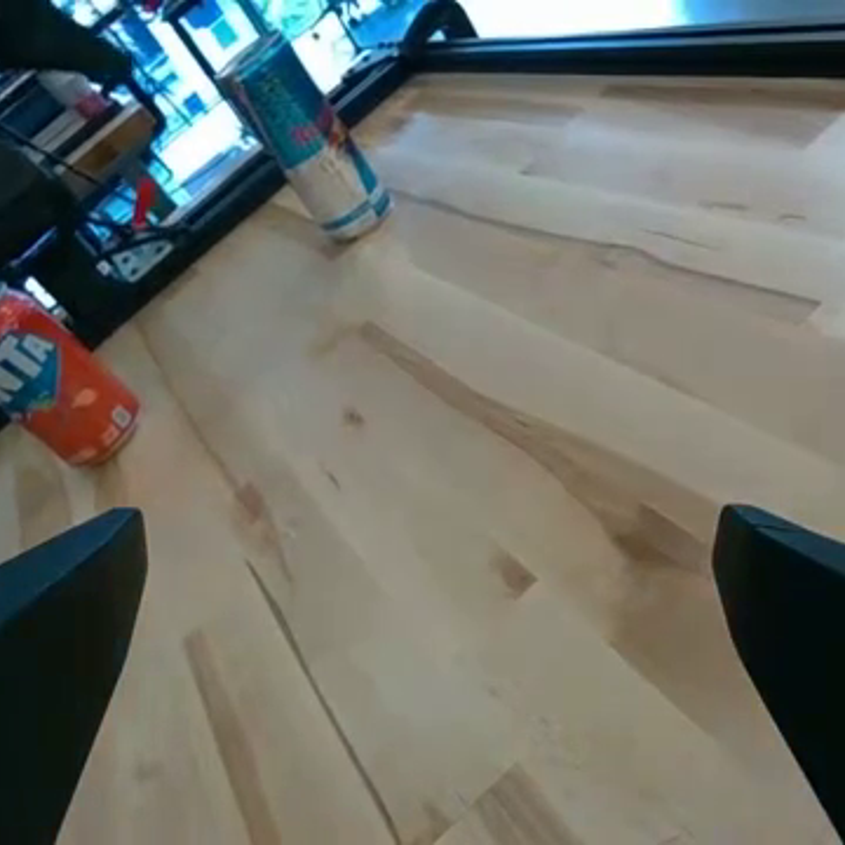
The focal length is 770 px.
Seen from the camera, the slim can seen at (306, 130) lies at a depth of 19.7 inches.
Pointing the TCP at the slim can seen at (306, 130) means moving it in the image up.
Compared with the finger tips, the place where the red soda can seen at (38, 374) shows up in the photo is higher.
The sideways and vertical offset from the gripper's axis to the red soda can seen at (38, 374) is 8.5 inches to the left and 3.3 inches down.
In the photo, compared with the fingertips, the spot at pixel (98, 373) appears higher.
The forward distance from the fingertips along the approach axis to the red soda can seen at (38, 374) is 14.2 inches.
